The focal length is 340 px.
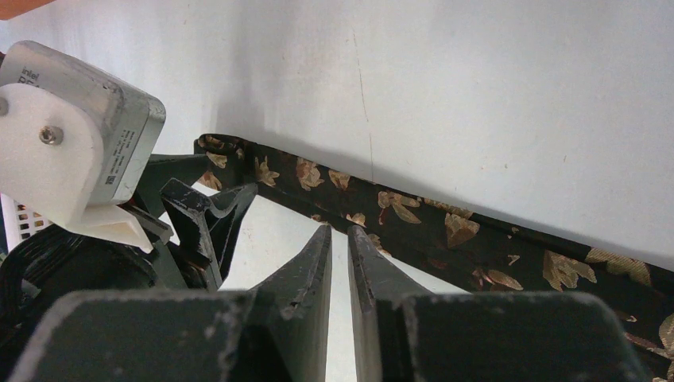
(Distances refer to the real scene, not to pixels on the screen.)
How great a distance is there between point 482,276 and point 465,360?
203mm

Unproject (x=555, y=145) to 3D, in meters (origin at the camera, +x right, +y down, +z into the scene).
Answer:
(0.124, -0.027, 0.195)

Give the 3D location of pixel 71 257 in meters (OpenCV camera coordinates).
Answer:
(-0.117, 0.029, 0.147)

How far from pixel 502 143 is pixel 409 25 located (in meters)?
0.10

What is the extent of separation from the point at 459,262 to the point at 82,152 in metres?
0.20

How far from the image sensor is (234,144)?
29.7 cm

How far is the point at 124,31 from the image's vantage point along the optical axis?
38.0 centimetres

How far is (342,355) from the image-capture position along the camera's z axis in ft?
0.94

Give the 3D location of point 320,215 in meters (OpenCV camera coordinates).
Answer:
(-0.015, 0.019, 0.272)

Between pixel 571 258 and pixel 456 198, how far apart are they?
7.1 cm

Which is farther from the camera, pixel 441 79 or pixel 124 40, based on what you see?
pixel 124 40

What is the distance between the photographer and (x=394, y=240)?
0.782 ft

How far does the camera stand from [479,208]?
21.9cm

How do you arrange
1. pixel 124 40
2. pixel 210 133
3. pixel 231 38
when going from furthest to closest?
pixel 124 40, pixel 210 133, pixel 231 38

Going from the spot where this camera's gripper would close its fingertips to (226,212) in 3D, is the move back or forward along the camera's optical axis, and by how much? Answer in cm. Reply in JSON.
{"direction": "forward", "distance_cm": 5.4}

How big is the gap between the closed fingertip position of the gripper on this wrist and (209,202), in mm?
65

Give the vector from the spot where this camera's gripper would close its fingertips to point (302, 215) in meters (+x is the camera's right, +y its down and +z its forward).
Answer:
(-0.031, 0.002, 0.141)

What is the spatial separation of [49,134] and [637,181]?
0.26 m

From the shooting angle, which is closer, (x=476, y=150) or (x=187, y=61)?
(x=476, y=150)

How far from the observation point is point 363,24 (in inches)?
9.56

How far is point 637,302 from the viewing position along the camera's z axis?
6.86 inches

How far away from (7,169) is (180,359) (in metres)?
0.11

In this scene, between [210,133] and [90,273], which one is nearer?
[90,273]

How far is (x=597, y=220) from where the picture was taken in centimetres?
19.0

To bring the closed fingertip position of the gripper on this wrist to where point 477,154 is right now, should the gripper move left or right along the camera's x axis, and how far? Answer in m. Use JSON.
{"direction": "right", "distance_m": 0.088}

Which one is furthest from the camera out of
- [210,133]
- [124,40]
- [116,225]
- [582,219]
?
[124,40]

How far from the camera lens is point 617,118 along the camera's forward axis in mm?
180
